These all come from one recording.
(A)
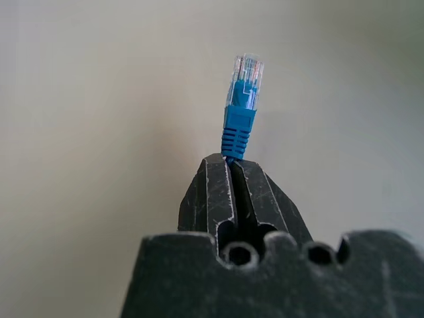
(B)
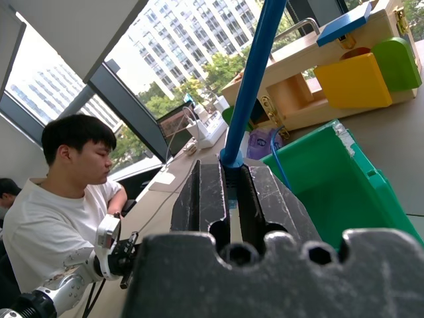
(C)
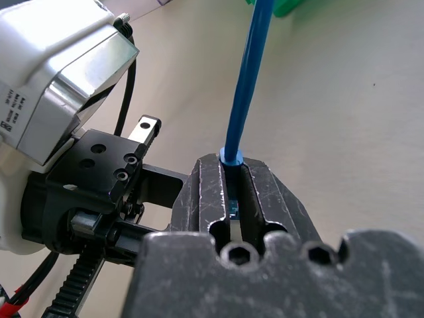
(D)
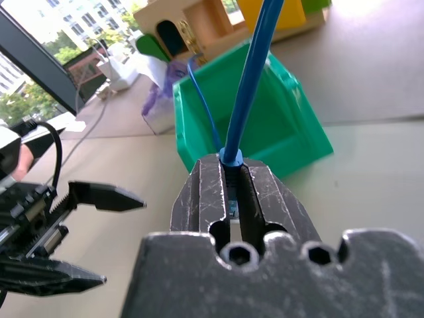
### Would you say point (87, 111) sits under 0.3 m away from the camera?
no

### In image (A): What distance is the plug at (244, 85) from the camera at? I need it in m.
0.098 m

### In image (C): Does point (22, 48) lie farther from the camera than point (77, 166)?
no

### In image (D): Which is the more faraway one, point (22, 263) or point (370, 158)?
point (370, 158)

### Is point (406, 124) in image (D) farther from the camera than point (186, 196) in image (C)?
yes

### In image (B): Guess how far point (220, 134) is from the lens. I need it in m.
0.816 m

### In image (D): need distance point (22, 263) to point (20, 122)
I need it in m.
0.110 m

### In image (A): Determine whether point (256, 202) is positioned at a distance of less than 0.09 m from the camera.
yes

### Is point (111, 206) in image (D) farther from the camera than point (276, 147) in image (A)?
yes

